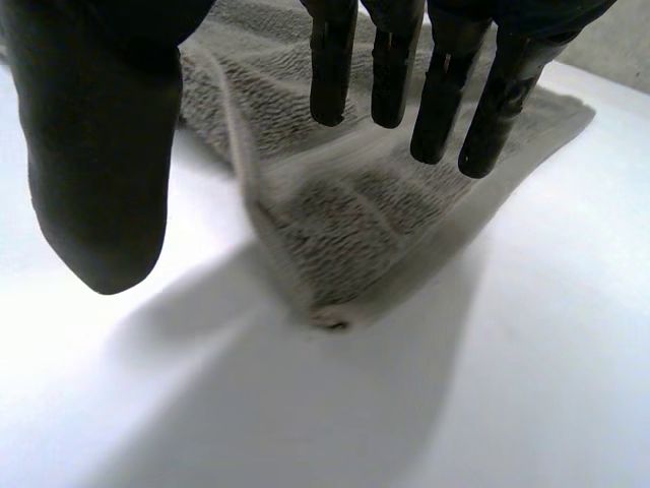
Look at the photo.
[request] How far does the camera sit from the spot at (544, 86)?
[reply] about 519 mm
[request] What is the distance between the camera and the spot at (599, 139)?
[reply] about 458 mm
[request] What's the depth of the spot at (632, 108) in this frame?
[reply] about 520 mm
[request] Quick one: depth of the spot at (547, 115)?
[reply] about 464 mm
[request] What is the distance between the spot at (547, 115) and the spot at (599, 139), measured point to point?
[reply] about 65 mm
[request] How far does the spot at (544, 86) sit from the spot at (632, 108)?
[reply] about 119 mm
